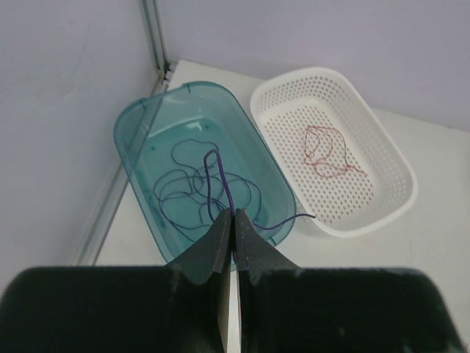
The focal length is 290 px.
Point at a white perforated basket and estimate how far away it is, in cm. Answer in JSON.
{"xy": [349, 176], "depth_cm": 62.4}
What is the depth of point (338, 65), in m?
0.621
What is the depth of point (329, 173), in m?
0.625
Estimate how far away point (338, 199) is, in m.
0.605
